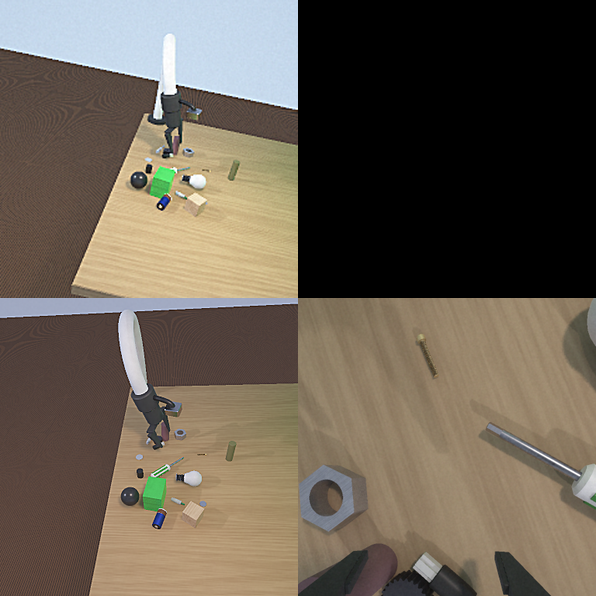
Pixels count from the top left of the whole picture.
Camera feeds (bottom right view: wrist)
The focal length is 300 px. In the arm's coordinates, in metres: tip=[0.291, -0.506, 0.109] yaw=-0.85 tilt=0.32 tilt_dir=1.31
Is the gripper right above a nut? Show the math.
Nut: at (319, 501)
Going straight down, the gripper lands at: (449, 535)
Error right in the picture ≈ -0.092 m
Error up in the picture ≈ 0.021 m
Picture right, in the arm's axes = (cos(yaw), sin(yaw)) = (cos(-0.85), sin(-0.85)) = (0.660, -0.751)
Picture up, in the arm's axes = (-sin(yaw), cos(yaw)) = (0.751, 0.660)
Move = error right · picture right + error up · picture up = -0.092 · (0.660, -0.751) + 0.021 · (0.751, 0.660) = (-0.045, 0.083) m
Target = tip + move = (0.291, -0.506) + (-0.045, 0.083) = (0.246, -0.423) m
Length of the move = √((-0.045)² + 0.083²) = 0.094 m
Lined up (within 0.02 m)? 0.094 ≥ 0.02, so no
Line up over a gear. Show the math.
Gear: at (409, 591)
Going straight down, the gripper lands at: (449, 535)
Error right in the picture ≈ -0.023 m
Error up in the picture ≈ -0.033 m
Picture right, in the arm's axes = (cos(yaw), sin(yaw)) = (cos(-0.85), sin(-0.85)) = (0.660, -0.751)
Picture up, in the arm's axes = (-sin(yaw), cos(yaw)) = (0.751, 0.660)
Move = error right · picture right + error up · picture up = -0.023 · (0.660, -0.751) + (-0.033) · (0.751, 0.660) = (-0.040, -0.005) m
Target = tip + move = (0.291, -0.506) + (-0.040, -0.005) = (0.251, -0.511) m
Length of the move = √((-0.040)² + (-0.005)²) = 0.040 m
Lined up already (within 0.02 m)? 0.040 ≥ 0.02, so no
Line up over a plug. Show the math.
Plug: at (446, 583)
Going straight down, the gripper lands at: (449, 535)
Error right in the picture ≈ 0.000 m
Error up in the picture ≈ -0.027 m
Picture right, in the arm's axes = (cos(yaw), sin(yaw)) = (cos(-0.85), sin(-0.85)) = (0.660, -0.751)
Picture up, in the arm's axes = (-sin(yaw), cos(yaw)) = (0.751, 0.660)
Move = error right · picture right + error up · picture up = 0.000 · (0.660, -0.751) + (-0.027) · (0.751, 0.660) = (-0.020, -0.018) m
Target = tip + move = (0.291, -0.506) + (-0.020, -0.018) = (0.271, -0.524) m
Length of the move = √((-0.020)² + (-0.018)²) = 0.027 m
Lined up already (within 0.02 m)? 0.027 ≥ 0.02, so no
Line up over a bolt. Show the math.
Bolt: at (427, 354)
Going straight down, the gripper lands at: (449, 535)
Error right in the picture ≈ -0.017 m
Error up in the picture ≈ 0.124 m
Picture right, in the arm's axes = (cos(yaw), sin(yaw)) = (cos(-0.85), sin(-0.85)) = (0.660, -0.751)
Picture up, in the arm's axes = (-sin(yaw), cos(yaw)) = (0.751, 0.660)
Move = error right · picture right + error up · picture up = -0.017 · (0.660, -0.751) + 0.124 · (0.751, 0.660) = (0.082, 0.095) m
Target = tip + move = (0.291, -0.506) + (0.082, 0.095) = (0.373, -0.411) m
Length of the move = √(0.082² + 0.095²) = 0.125 m
Lined up already (within 0.02 m)? 0.125 ≥ 0.02, so no
